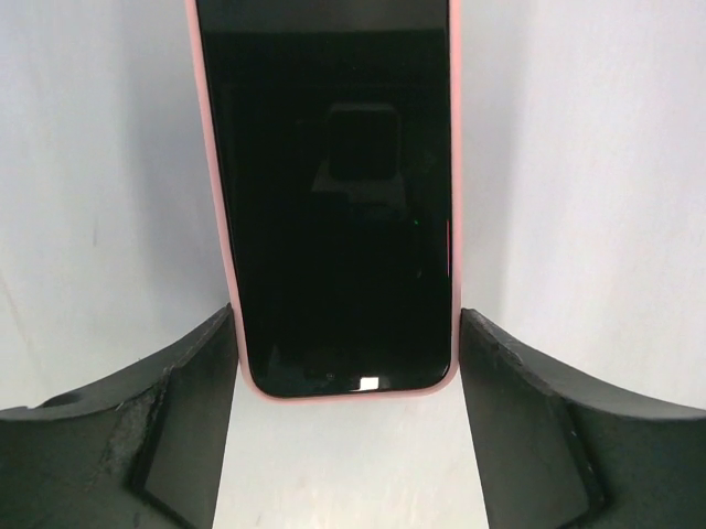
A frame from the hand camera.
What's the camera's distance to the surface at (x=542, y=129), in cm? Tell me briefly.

Close to 14.3 cm.

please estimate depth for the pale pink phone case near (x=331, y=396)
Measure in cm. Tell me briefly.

14.6 cm or so.

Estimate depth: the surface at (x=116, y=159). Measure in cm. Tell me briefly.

Roughly 13.1 cm from the viewpoint.

